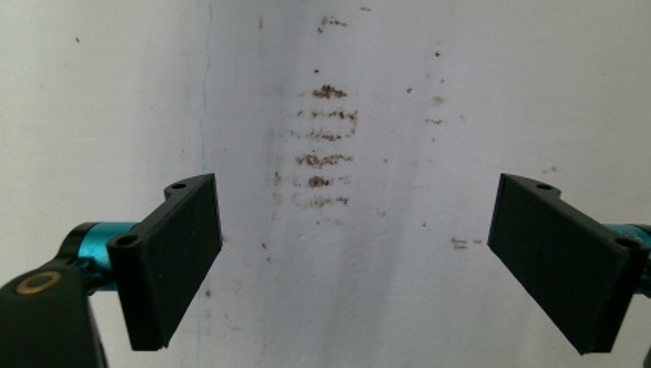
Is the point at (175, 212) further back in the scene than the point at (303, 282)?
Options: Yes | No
No
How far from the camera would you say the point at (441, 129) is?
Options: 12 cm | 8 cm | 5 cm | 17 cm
17 cm
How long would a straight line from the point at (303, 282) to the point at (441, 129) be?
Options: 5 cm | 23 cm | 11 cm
11 cm
